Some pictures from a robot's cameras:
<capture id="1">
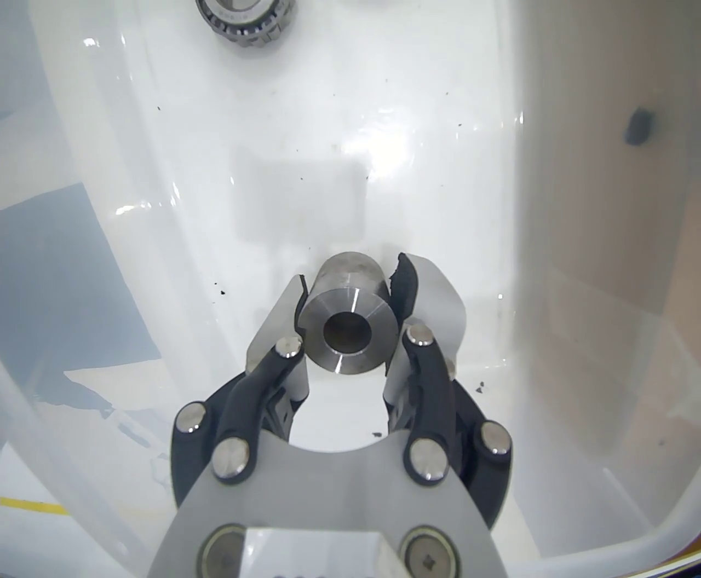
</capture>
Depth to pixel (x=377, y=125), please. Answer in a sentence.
The camera sees pixel (x=377, y=125) at a depth of 11.4cm.
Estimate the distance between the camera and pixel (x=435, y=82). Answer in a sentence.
Pixel (x=435, y=82) sits 10.7cm from the camera.
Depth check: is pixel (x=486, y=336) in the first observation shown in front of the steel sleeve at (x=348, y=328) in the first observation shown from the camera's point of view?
No.
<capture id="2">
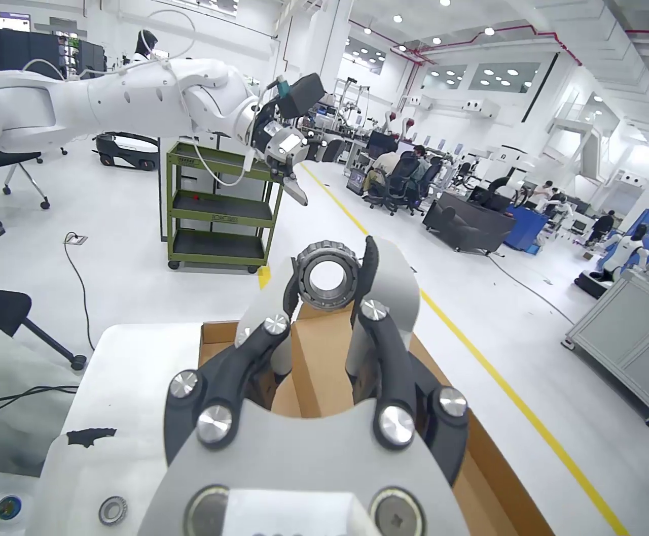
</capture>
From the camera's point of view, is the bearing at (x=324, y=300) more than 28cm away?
No.
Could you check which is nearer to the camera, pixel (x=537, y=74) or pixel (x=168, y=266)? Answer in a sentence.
The nearer to the camera, of pixel (x=537, y=74) and pixel (x=168, y=266), is pixel (x=168, y=266).
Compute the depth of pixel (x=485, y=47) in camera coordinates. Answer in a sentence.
The distance between the camera and pixel (x=485, y=47) comes out to 524.7cm.
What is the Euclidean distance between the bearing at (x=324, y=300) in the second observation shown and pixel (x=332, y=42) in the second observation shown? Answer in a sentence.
The real-world distance between the bearing at (x=324, y=300) in the second observation shown and pixel (x=332, y=42) in the second observation shown is approximately 627.4cm.
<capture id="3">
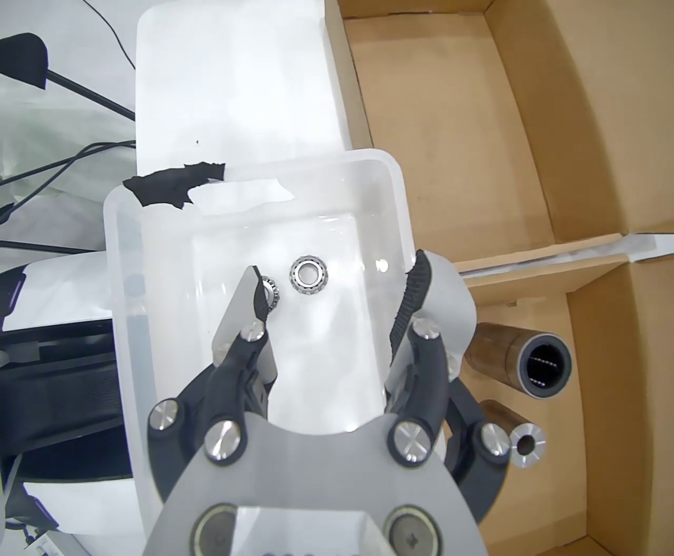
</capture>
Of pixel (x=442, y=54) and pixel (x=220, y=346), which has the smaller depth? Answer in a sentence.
From the camera's viewpoint, the closer of pixel (x=442, y=54) and pixel (x=220, y=346) is pixel (x=220, y=346).
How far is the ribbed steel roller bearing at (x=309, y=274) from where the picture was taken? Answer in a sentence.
The ribbed steel roller bearing at (x=309, y=274) has a depth from the camera of 24.8cm.
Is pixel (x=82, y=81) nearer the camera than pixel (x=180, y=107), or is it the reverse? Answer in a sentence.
Between pixel (x=82, y=81) and pixel (x=180, y=107), the one closer to the camera is pixel (x=180, y=107).
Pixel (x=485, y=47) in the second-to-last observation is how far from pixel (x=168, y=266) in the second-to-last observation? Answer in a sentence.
A straight line from pixel (x=168, y=266) in the second-to-last observation to pixel (x=485, y=47) in the second-to-last observation would be 798.5cm long.
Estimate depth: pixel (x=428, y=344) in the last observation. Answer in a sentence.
The camera is separated from pixel (x=428, y=344) in the last observation by 8.0cm.
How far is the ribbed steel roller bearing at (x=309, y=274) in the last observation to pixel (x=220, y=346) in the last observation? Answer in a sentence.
distance from the ribbed steel roller bearing at (x=309, y=274) in the last observation to pixel (x=220, y=346) in the last observation is roughly 16.3cm
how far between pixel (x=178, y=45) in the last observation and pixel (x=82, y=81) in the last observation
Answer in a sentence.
The distance separating pixel (x=178, y=45) in the last observation and pixel (x=82, y=81) in the last observation is roughly 103.9cm.
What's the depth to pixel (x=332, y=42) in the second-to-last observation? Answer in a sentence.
Seen from the camera, pixel (x=332, y=42) in the second-to-last observation lies at a depth of 463.7cm.
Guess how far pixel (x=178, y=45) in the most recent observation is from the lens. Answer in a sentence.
Looking through the camera, pixel (x=178, y=45) in the most recent observation is about 26.7cm away.
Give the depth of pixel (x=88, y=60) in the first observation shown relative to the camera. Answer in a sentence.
Seen from the camera, pixel (x=88, y=60) in the first observation shown lies at a depth of 10.8cm.
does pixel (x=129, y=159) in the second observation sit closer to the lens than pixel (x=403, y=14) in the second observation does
Yes.
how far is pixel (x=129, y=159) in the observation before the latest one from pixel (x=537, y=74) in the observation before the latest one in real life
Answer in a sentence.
As the crow flies, pixel (x=537, y=74) in the observation before the latest one to pixel (x=129, y=159) in the observation before the latest one is 747.1cm.
